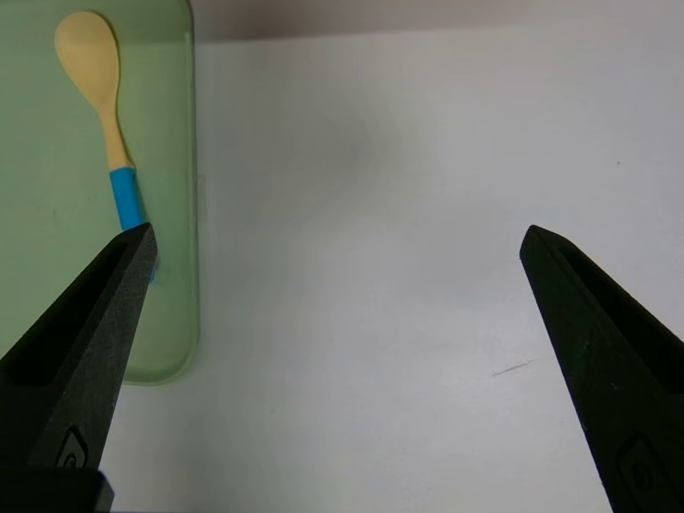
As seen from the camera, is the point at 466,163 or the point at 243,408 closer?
the point at 466,163

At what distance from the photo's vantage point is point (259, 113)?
30.4 cm

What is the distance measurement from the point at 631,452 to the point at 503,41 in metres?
0.27

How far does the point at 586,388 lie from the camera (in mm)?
92

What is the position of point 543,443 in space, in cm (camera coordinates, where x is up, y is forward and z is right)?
(-11.4, 30.3, 12.1)

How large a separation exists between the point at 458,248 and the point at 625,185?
0.10 meters

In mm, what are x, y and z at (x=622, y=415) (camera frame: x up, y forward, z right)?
(-26, 81, 45)

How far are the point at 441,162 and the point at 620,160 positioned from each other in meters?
0.10

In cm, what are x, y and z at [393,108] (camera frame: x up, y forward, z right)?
(9.0, 29.7, 3.0)

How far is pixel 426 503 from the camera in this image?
0.31m

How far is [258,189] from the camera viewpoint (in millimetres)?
307

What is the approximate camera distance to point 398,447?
310 mm

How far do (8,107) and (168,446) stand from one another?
0.864 ft

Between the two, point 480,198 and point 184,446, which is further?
point 184,446

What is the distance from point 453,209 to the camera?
0.978 ft

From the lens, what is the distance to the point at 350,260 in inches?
12.00

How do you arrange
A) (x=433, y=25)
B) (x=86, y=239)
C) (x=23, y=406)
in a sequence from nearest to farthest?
(x=23, y=406)
(x=433, y=25)
(x=86, y=239)

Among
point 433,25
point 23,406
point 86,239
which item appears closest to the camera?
point 23,406

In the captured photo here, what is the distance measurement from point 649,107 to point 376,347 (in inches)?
8.16

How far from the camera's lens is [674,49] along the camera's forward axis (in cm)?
28.4

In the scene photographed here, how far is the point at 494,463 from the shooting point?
0.31m

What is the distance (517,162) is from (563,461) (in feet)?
0.60

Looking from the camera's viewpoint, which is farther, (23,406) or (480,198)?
(480,198)
